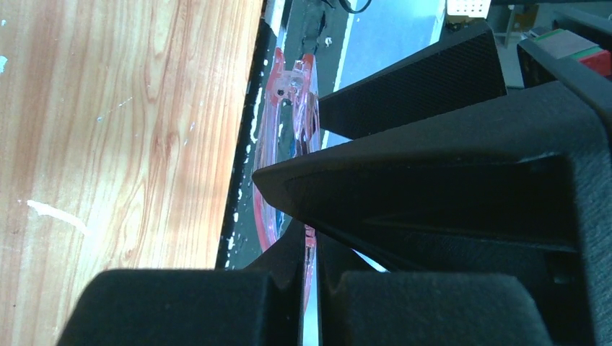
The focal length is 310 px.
What's the 3D distance point (484, 61) to point (537, 123)?

About 7.9 cm.

Find the depth of point (567, 41).

About 7.6 cm.

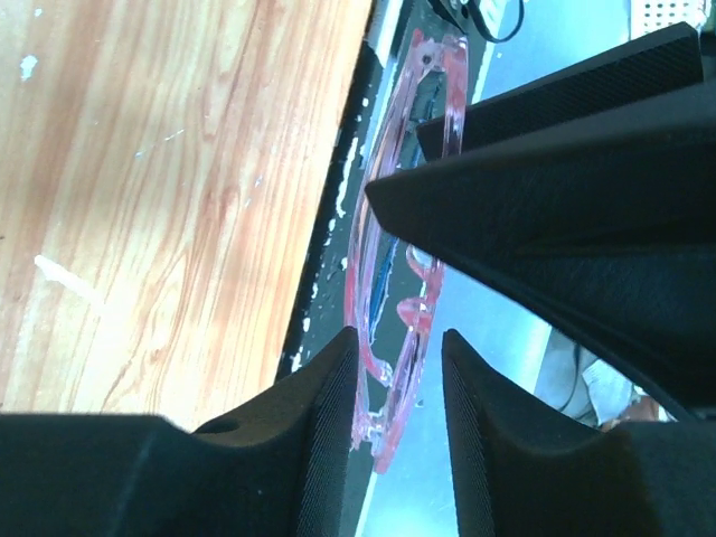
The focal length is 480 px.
What's the 3D distance point (17, 33) to point (621, 158)?

About 16.5 cm.

Find the depth of point (621, 158).

About 7.8 cm.

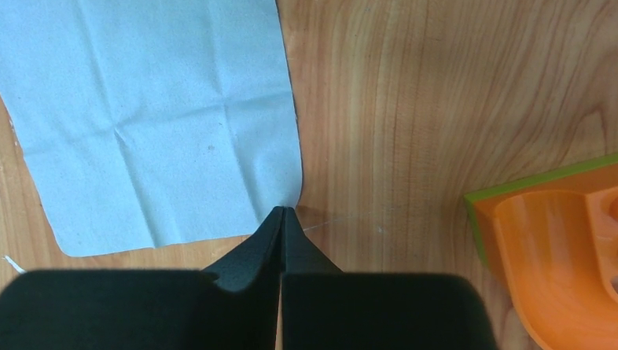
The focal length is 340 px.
What's the 3D distance point (265, 226) to point (200, 264)?

About 6.7 cm.

Find the depth of point (501, 299).

About 15.6 cm.

